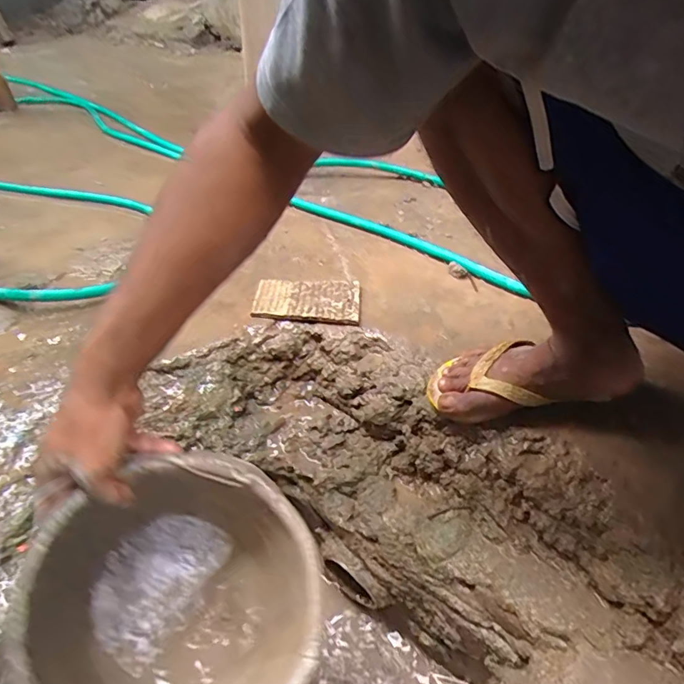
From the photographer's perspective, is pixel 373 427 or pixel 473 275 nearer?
pixel 373 427

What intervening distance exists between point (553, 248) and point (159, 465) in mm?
413

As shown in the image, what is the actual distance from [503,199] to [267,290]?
0.43 metres

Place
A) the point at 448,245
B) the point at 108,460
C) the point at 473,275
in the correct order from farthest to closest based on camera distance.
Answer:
1. the point at 448,245
2. the point at 473,275
3. the point at 108,460

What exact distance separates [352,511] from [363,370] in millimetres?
183

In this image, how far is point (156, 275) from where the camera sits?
38.0cm

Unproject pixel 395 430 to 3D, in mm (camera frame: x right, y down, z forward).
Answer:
(69, 115, 637)

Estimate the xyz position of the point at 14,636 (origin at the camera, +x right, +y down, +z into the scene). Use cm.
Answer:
(-23.3, 20.9, 35.0)

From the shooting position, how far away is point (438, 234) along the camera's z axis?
0.92 metres

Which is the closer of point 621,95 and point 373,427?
point 621,95

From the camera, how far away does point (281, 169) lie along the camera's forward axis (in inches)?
15.86

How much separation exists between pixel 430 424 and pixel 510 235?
25.1 cm

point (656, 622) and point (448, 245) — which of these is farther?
point (448, 245)

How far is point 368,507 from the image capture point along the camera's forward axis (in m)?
0.60

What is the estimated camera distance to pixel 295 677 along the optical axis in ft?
1.32

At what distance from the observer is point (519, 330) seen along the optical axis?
27.37 inches

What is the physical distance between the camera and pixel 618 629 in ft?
1.48

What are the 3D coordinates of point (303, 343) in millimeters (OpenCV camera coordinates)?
(-57, 2, 725)

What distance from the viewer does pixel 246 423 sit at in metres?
0.68

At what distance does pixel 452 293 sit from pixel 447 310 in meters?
0.04

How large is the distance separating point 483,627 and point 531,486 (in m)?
0.16

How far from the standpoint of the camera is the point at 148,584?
0.52 metres

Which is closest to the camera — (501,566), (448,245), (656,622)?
(656,622)
